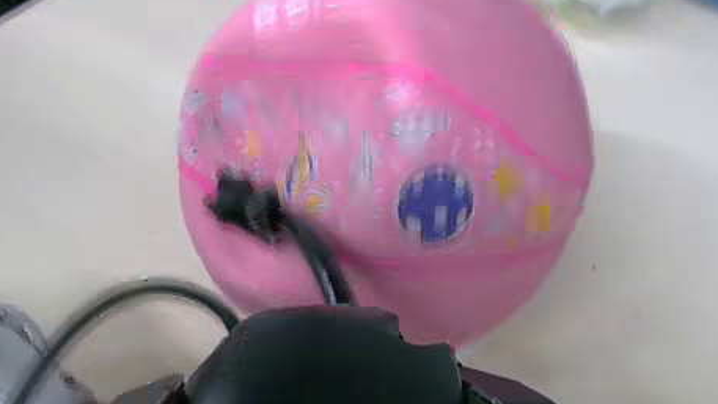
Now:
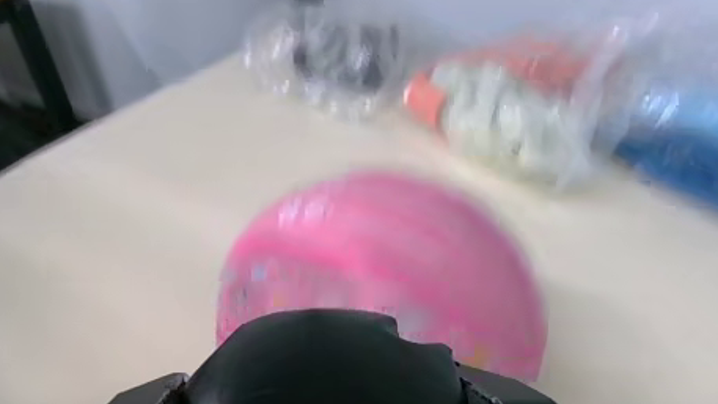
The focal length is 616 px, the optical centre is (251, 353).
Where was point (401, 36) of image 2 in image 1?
out of view
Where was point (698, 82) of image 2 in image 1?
out of view
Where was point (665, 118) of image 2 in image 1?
out of view
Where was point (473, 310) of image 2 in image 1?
[505, 115]
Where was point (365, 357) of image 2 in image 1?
on the gripper
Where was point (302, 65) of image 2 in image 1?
out of view
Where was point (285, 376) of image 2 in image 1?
on the gripper
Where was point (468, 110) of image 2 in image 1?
out of view
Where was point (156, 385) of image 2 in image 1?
on the gripper
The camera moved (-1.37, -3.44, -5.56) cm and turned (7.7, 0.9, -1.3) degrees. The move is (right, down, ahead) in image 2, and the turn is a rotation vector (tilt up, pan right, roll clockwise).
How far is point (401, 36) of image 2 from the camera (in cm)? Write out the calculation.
In image 1: out of view, so can't triangulate
Depth by eye: about 71.1 cm
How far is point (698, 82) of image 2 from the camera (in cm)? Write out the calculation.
In image 1: out of view, so can't triangulate
Depth by eye: about 52.8 cm
